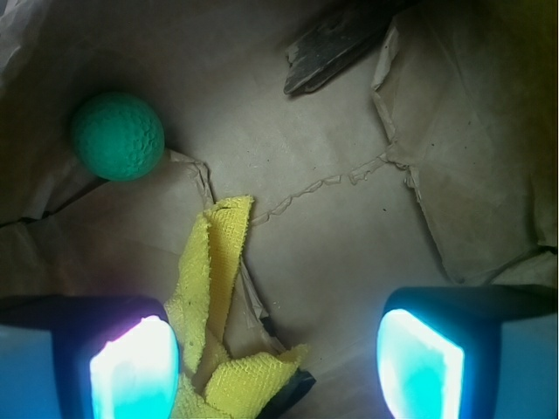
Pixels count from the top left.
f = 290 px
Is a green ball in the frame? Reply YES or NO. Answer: YES
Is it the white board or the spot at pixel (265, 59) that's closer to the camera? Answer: not in view
